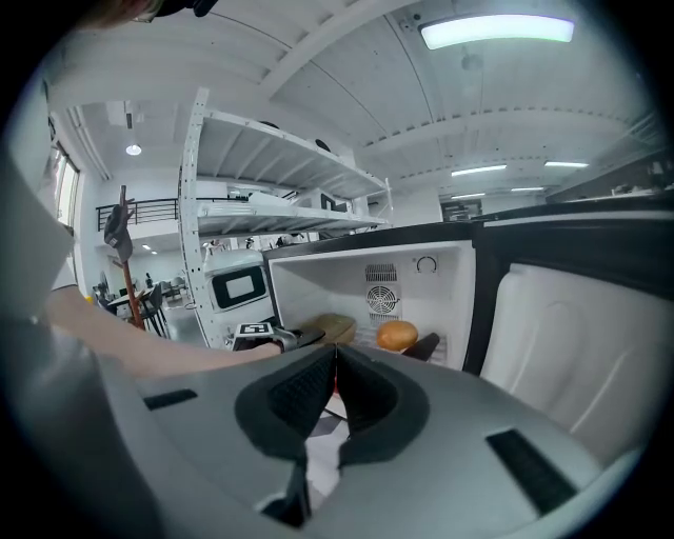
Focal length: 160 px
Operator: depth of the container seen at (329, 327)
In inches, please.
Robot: 15.0 inches
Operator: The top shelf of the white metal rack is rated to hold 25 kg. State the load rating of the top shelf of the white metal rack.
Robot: 25 kg
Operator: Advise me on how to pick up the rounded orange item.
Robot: Grip it gently around its sides and lift it slowly so it isn't squashed or dropped.
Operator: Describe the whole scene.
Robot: A gripper with dark fingers points toward an open, white-lined compartment that holds a rounded orange item and a few other things. A person's arm reaches in from the left, and tall white metal shelving stands behind. The room is large and bright, with a white ceiling and long light fixtures.
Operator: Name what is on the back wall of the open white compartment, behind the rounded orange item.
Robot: A round fan vent
